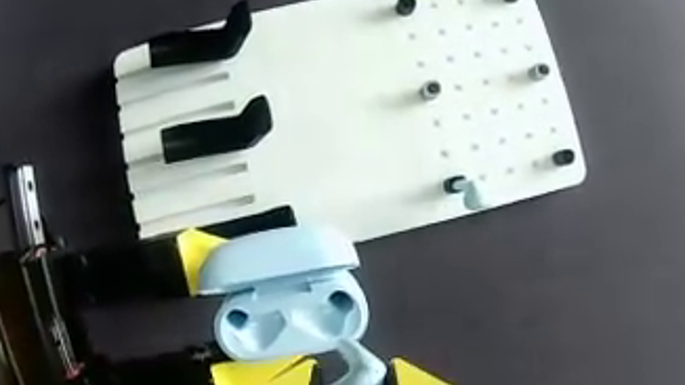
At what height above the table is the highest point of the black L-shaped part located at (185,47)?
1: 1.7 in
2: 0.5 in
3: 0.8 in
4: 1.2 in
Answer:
1: 1.7 in
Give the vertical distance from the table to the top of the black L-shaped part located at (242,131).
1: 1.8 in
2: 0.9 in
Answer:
1: 1.8 in
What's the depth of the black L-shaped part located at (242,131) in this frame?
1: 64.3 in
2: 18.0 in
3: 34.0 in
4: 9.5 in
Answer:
4: 9.5 in
